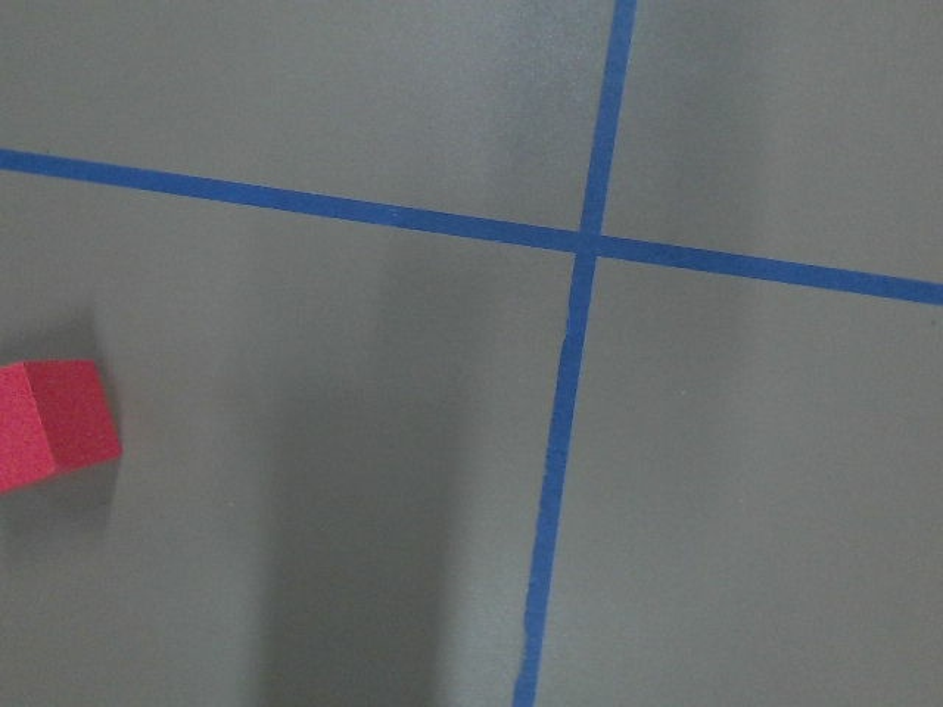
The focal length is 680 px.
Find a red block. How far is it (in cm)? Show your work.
Location: (56, 426)
Opposite edges: (28, 363), (61, 471)
Apparent size = sqrt((61 - 28)^2 + (471 - 363)^2) = 113 px
True size: about 4.8 cm
Depth = focal length * true size / apparent size = 680 * 4.8 / 113 = 28.9 cm
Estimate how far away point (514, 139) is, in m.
0.319
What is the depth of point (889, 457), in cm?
30.9
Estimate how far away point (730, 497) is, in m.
0.314
